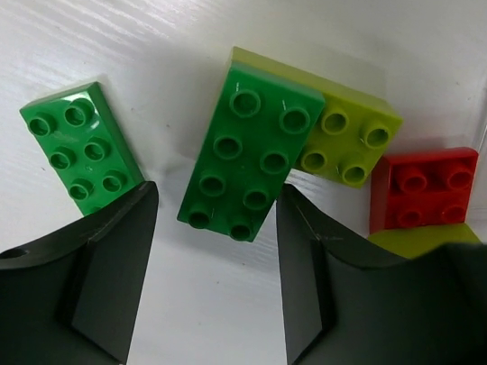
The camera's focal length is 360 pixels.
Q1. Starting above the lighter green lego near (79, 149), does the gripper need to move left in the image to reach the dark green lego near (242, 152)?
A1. no

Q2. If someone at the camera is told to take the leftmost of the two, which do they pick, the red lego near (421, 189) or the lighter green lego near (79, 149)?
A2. the lighter green lego

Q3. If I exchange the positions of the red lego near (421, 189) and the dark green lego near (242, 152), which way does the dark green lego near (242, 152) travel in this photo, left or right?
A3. right

